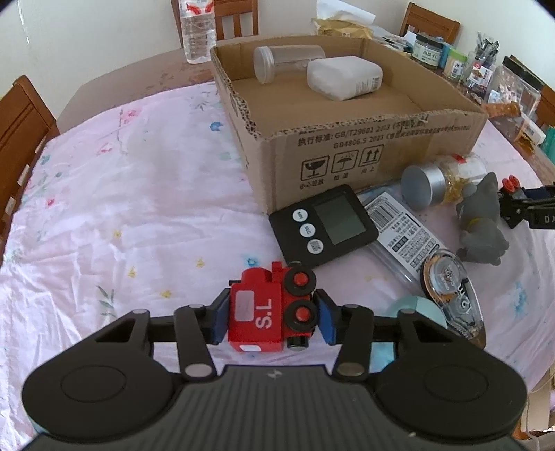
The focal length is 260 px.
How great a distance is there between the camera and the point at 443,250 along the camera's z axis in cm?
16.1

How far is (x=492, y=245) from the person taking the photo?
0.14m

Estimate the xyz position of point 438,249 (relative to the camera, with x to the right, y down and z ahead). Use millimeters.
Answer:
(129, 13, 174)

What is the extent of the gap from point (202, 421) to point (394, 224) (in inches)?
7.36

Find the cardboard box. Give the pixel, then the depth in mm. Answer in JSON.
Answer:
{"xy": [364, 153], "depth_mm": 174}

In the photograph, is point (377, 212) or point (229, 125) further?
point (229, 125)

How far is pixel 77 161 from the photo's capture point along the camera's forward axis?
251 mm

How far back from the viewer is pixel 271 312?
0.423 feet

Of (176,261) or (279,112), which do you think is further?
(279,112)

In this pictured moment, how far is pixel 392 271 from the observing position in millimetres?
175

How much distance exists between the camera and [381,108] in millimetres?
269

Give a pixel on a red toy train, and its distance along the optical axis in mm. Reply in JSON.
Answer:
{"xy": [269, 311], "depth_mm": 130}

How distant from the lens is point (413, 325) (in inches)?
3.15

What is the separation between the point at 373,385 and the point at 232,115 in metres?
0.22

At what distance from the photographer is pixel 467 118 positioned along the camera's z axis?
17.2 centimetres

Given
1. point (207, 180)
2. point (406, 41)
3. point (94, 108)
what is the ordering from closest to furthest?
point (207, 180)
point (94, 108)
point (406, 41)

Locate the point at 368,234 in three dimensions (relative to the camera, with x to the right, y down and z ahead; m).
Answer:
(0.065, 0.001, 0.172)

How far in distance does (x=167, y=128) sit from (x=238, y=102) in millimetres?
154

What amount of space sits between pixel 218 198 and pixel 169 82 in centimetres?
30.4
